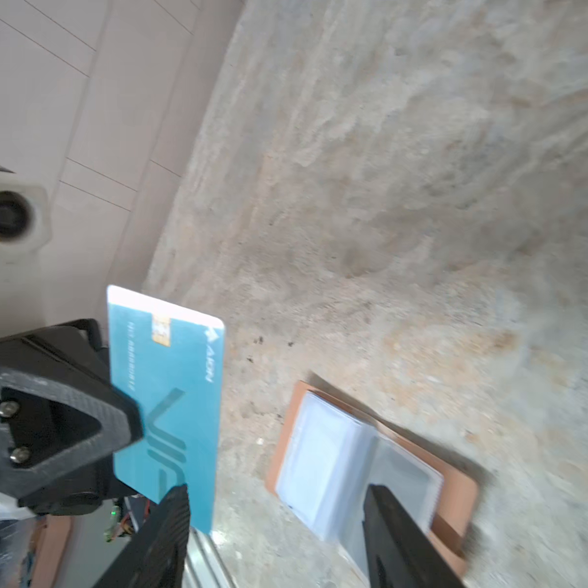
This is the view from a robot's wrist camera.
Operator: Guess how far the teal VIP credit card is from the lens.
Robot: Approx. 11.7 cm.
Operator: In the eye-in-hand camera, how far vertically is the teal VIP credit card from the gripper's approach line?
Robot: Up 2.7 cm.
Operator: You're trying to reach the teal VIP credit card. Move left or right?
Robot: Left.
